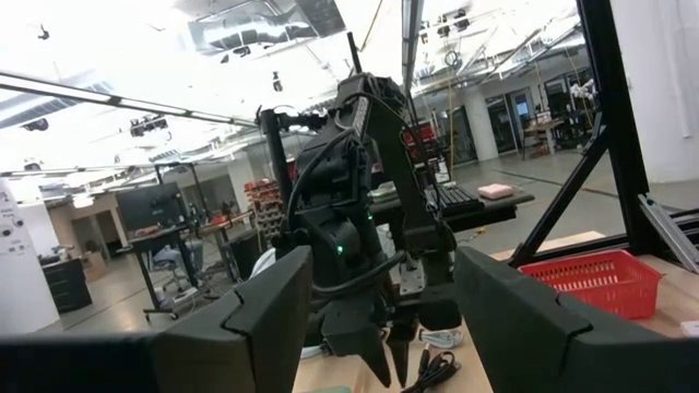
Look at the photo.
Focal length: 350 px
Prompt: Estimate, in the real 3D scene, the distance from pixel (538, 377) to pixel (511, 62).
Response: 526.2 cm

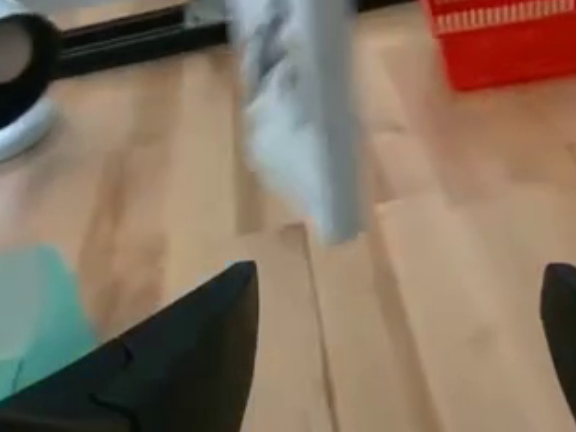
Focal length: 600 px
Prompt: Estimate, in the real 3D scene, the distance from pixel (150, 154) to pixel (0, 268).
Response: 21.4 cm

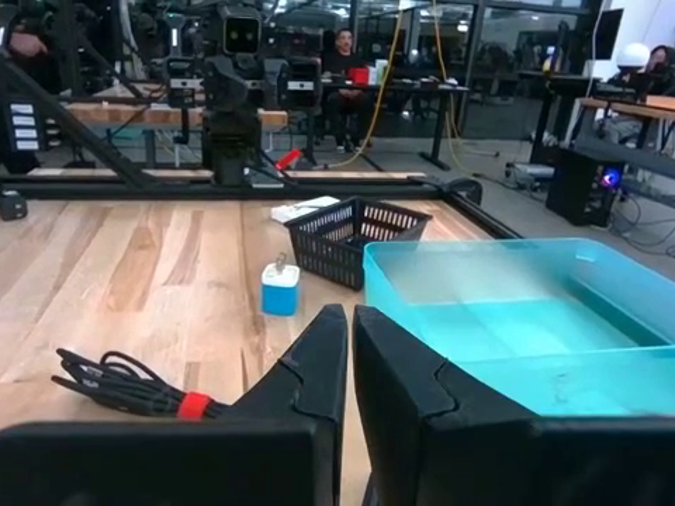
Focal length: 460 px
Prompt: Estimate, in the real 3D scene, the distance from pixel (568, 87) to pixel (440, 280).
Response: 374.9 cm

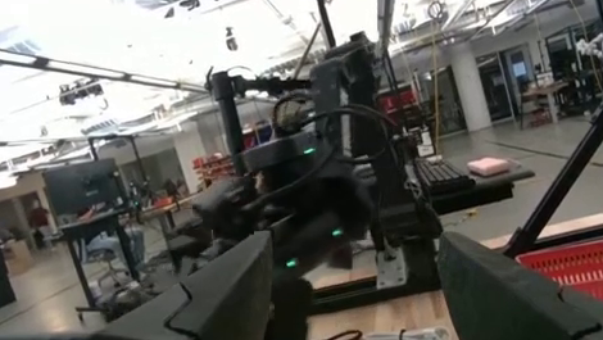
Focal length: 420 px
Prompt: Estimate, in the real 3D scene, the distance from pixel (53, 126) to pixel (521, 96).
Response: 527.3 cm

